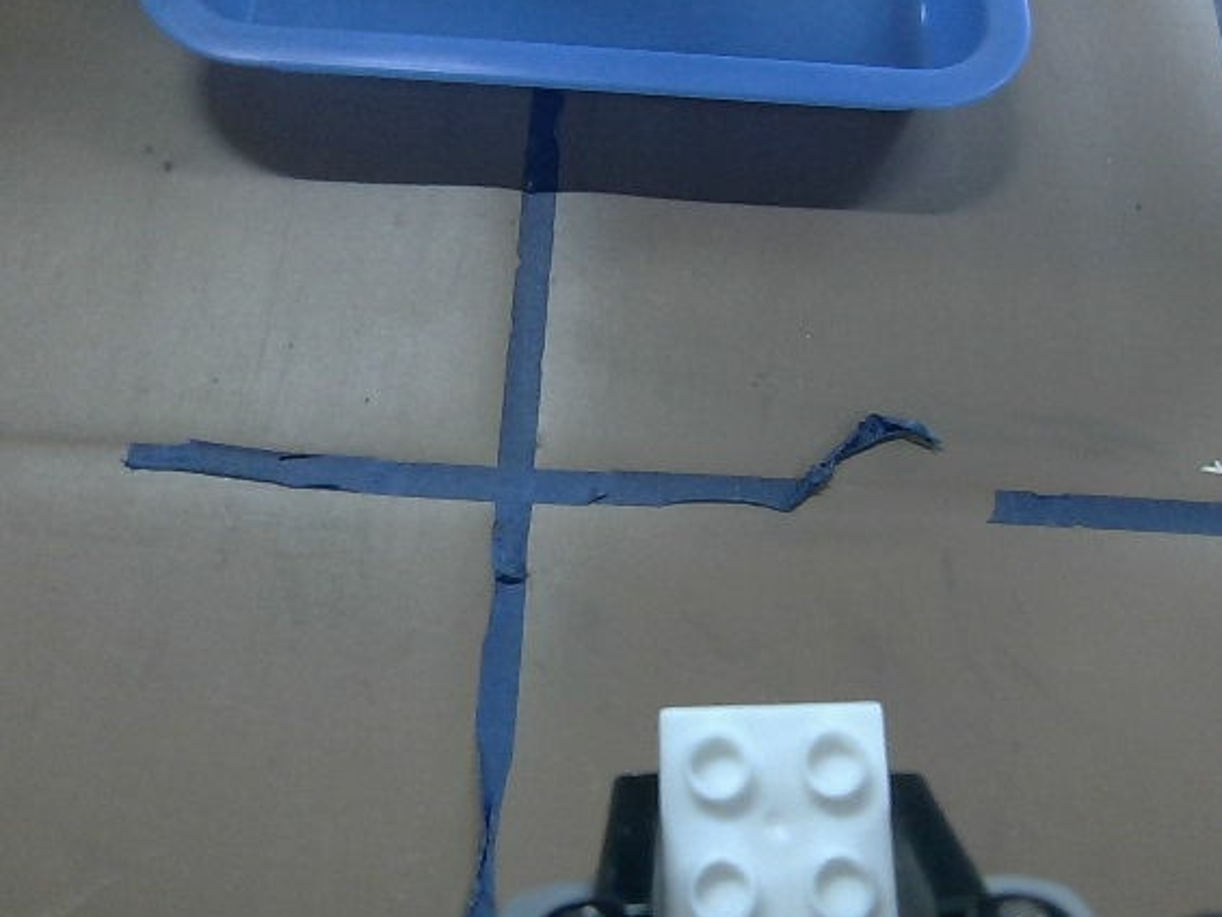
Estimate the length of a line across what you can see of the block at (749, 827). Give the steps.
True size: about 3.1 cm
Edges: (663, 829), (890, 824)
Size in pixels = sqrt((890 - 663)^2 + (829 - 824)^2) = 227 px
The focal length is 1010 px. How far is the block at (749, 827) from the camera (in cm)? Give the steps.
Depth = focal length * true size / size in pixels = 1010 * 3.1 / 227 = 13.8 cm
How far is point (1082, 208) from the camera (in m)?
0.326
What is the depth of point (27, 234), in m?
0.287
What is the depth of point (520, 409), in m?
0.283
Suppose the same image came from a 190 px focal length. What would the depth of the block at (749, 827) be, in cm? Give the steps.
Depth = focal length * true size / size in pixels = 190 * 3.1 / 227 = 2.6 cm
